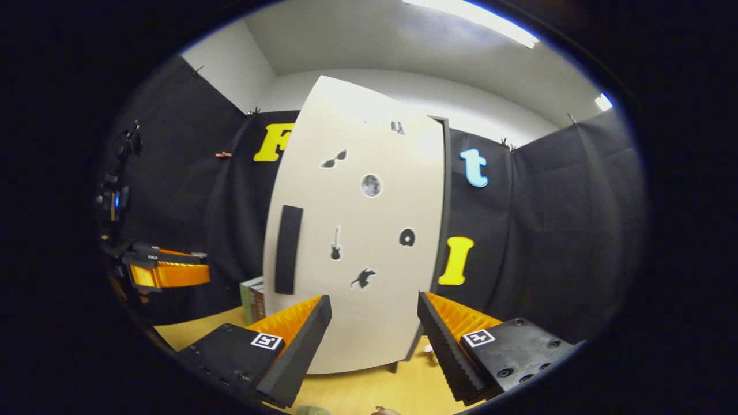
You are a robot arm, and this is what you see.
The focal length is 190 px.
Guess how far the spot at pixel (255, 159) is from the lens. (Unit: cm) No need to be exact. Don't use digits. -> eighty-three centimetres
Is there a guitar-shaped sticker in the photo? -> Yes, there is a guitar-shaped sticker on the white panel.
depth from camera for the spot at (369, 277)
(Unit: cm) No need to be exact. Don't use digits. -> thirty-two centimetres
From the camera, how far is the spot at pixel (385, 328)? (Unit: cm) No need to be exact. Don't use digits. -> thirty-three centimetres
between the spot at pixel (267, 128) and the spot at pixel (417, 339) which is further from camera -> the spot at pixel (267, 128)
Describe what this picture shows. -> A fisheye view past a gripper's black and orange fingers shows a tall white panel with black-and-white stickers, in front of dark curtains with yellow and blue letters.
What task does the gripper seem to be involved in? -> Possibly opening or closing a white door
